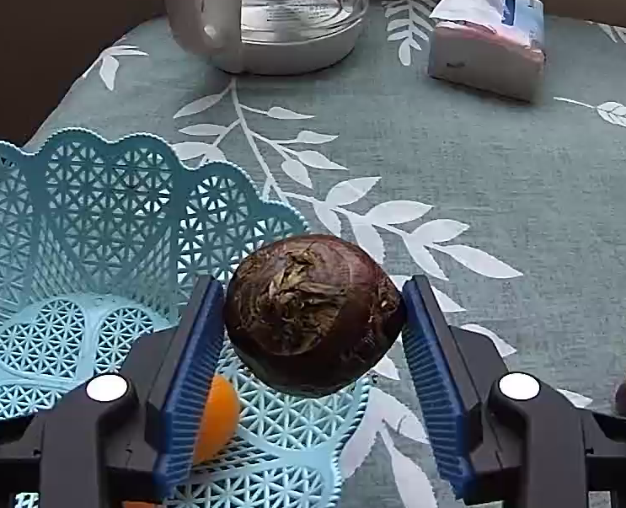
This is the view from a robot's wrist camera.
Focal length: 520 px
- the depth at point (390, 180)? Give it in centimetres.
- about 30.9 centimetres
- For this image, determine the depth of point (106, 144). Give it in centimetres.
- about 23.1 centimetres
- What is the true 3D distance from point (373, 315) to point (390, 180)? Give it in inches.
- about 8.0 inches
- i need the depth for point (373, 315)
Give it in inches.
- about 4.6 inches
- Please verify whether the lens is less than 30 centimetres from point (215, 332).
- yep
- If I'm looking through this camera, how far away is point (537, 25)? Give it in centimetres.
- about 38.1 centimetres
